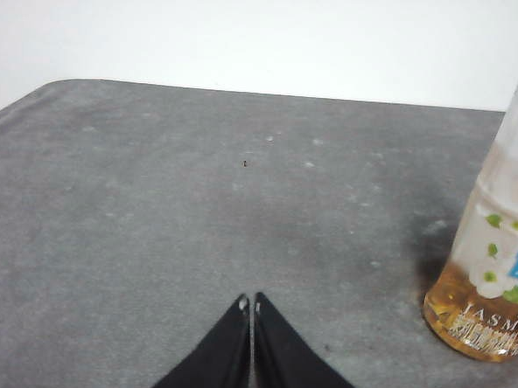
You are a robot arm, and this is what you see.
1. Give the straight-line distance between the jasmine bottle near (492,262) and the tool tip.
Options: 928 mm | 149 mm | 274 mm | 504 mm
149 mm
